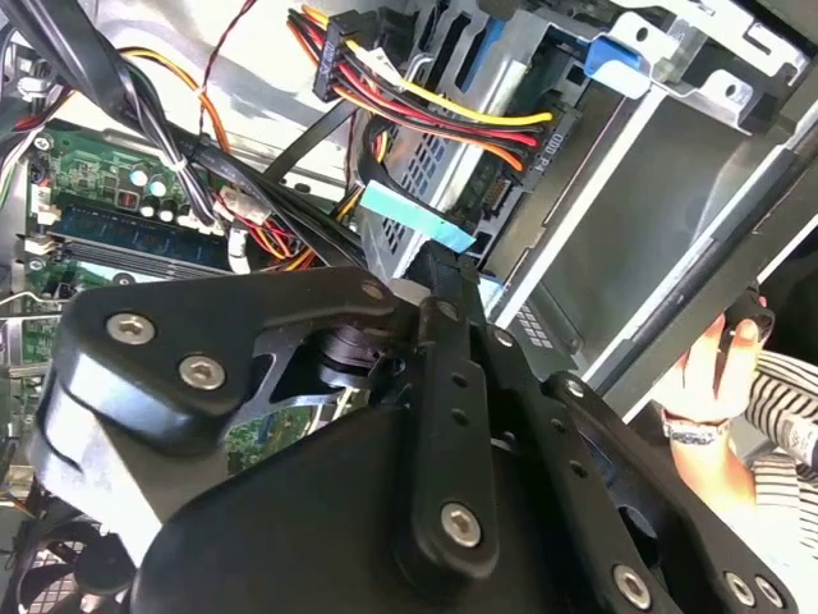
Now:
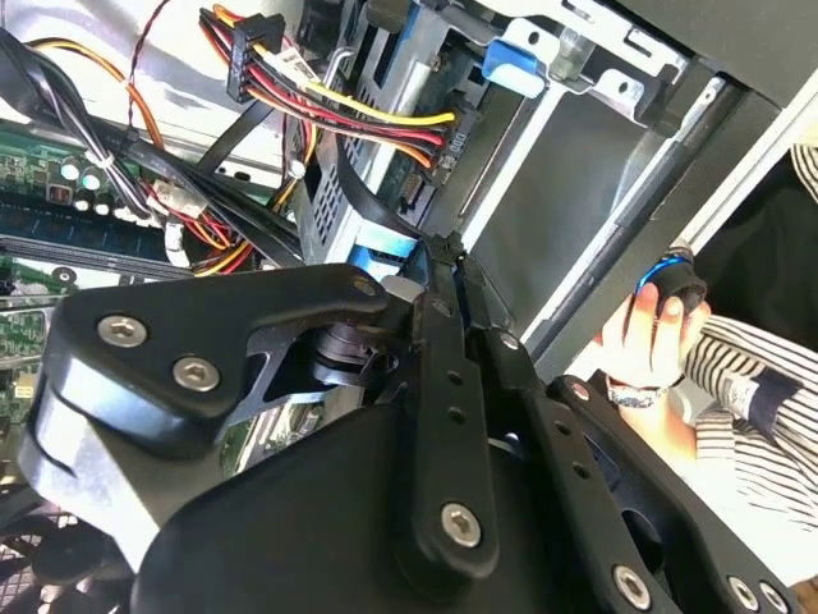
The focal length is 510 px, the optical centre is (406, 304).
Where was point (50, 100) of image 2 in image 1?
[133, 102]
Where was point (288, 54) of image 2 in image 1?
[378, 53]
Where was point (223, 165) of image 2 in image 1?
[286, 176]
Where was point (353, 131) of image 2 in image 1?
[441, 131]
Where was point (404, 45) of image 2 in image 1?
[493, 47]
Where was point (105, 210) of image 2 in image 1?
[169, 217]
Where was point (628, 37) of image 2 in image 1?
[747, 32]
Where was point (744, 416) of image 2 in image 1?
[806, 461]
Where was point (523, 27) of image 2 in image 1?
[632, 22]
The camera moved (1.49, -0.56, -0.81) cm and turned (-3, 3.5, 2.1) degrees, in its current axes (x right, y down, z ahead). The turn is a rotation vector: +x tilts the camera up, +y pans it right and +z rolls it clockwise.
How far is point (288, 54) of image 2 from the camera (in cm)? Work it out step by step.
Match in image 1: (378, 53)
Lens distortion: small
Without the rotation = (378, 53) rotated by (3, -3.5, -2.1) degrees = (335, 19)
Disparity in x = 335 - 288 = 47 px
Pixels from centre = 335 - 406 = -71 px
Depth = (focal length * move right - pixels from centre * move ahead) / disparity = (510 * 1.49 - (-71) * (-0.81)) / 47 = (759.9 - 57.51) / 47 = 702.39 / 47 = 14.9 cm
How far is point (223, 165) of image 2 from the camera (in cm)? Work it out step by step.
Match in image 1: (286, 176)
Lens distortion: small
Without the rotation = (286, 176) rotated by (3, -3.5, -2.1) degrees = (245, 150)
Disparity in x = 245 - 223 = 22 px
Pixels from centre = 245 - 406 = -161 px
Depth = (focal length * move right - pixels from centre * move ahead) / disparity = (510 * 1.49 - (-161) * (-0.81)) / 22 = (759.9 - 130.41) / 22 = 629.49 / 22 = 28.6 cm
